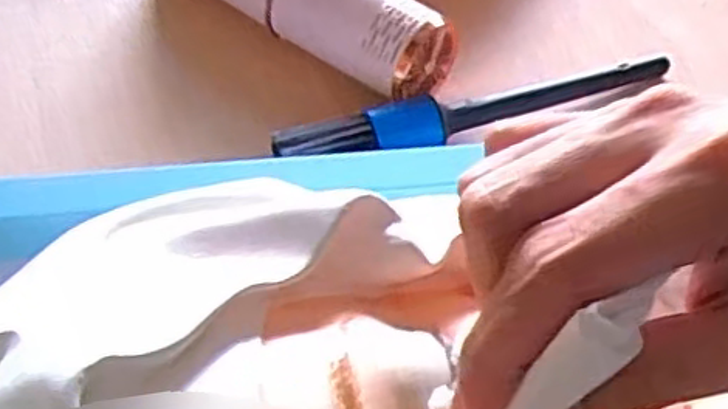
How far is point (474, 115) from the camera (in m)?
0.45
